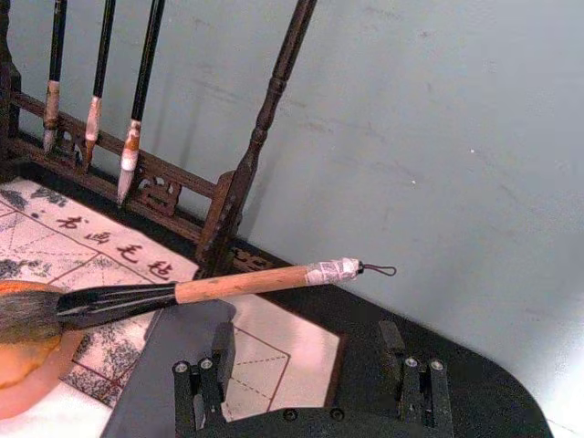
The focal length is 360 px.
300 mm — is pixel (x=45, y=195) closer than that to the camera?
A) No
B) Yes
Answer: A) No
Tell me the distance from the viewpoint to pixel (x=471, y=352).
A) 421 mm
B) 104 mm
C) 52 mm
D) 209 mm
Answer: A) 421 mm
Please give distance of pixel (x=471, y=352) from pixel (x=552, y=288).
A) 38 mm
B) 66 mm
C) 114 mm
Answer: C) 114 mm
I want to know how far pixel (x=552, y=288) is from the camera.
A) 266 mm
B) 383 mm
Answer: B) 383 mm
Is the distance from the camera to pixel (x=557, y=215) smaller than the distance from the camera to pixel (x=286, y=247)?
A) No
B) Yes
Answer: B) Yes
